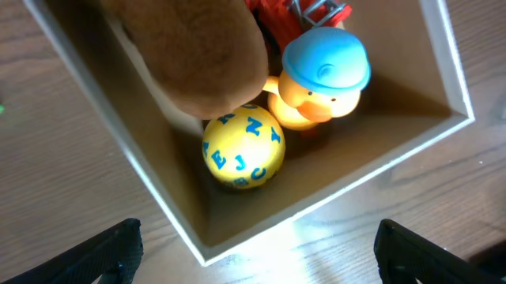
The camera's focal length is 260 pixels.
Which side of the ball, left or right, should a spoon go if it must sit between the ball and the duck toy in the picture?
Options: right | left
right
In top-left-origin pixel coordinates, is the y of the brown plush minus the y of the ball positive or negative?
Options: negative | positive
negative
